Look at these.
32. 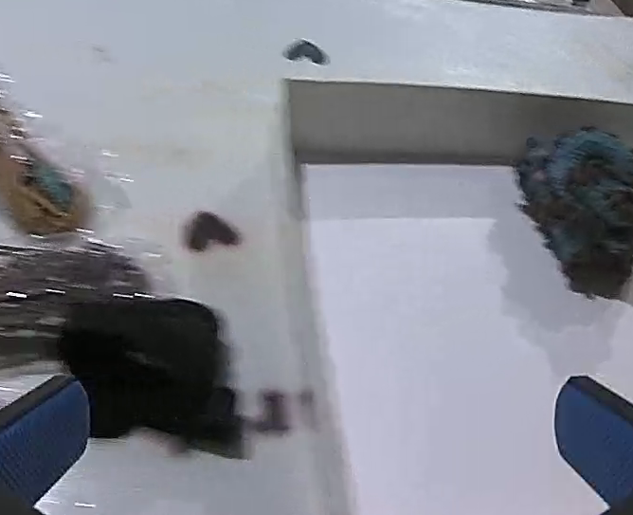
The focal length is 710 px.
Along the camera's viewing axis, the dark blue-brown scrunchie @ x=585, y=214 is 35.3 cm out.
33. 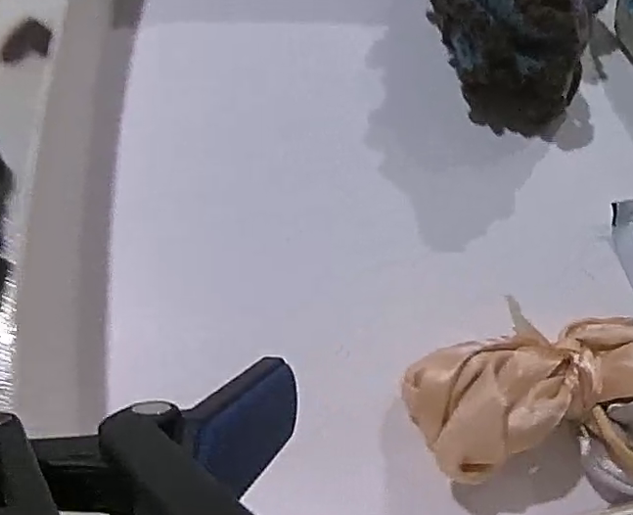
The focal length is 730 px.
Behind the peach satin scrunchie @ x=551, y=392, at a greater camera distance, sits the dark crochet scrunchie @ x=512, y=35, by 5.5 cm.
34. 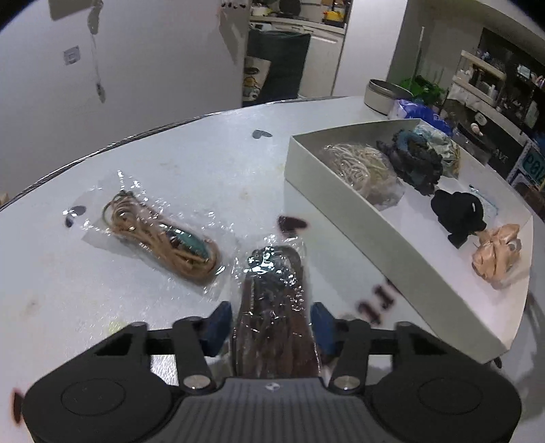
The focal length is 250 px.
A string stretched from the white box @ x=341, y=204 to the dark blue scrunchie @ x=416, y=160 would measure 14.9 cm.
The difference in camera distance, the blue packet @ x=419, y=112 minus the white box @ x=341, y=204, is 16.2 cm.
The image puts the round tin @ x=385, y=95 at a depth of 43.4 cm.
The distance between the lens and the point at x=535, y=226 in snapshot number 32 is 39.8 cm.
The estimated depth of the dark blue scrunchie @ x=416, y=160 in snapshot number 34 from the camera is 26.6 cm.
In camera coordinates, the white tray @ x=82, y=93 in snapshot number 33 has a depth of 26.0 cm.
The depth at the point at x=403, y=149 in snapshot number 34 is 27.4 cm.
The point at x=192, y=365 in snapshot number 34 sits 6.8 cm from the camera.
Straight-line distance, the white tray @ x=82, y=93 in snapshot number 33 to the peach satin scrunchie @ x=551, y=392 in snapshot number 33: 19.4 cm.
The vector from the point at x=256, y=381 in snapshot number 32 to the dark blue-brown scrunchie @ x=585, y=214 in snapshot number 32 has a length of 18.9 cm.
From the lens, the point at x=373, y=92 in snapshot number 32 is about 37.9 cm away.
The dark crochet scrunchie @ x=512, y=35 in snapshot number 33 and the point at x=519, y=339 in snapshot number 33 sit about 11.9 cm from each other.
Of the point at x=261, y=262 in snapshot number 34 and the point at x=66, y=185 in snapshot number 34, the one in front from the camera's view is the point at x=261, y=262 in snapshot number 34.
